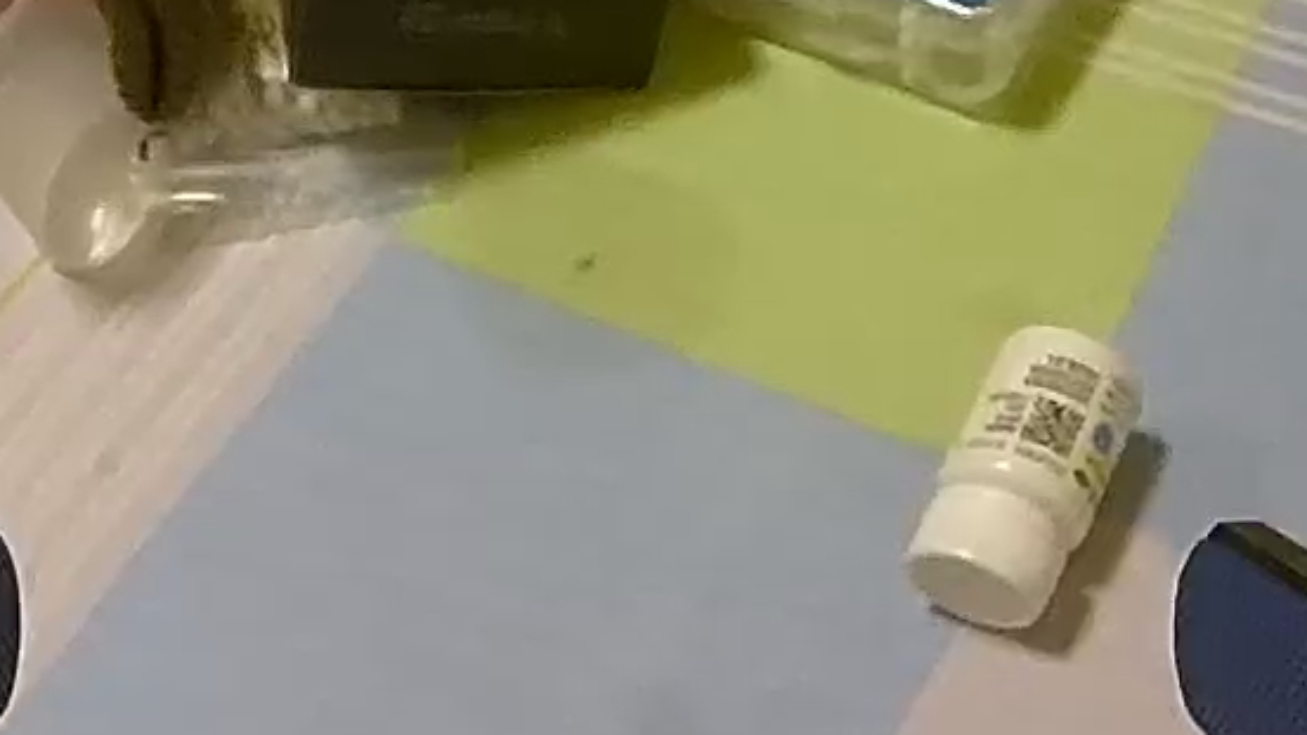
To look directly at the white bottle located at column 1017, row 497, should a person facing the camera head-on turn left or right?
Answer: left
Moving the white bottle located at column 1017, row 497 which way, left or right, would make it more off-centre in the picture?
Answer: right
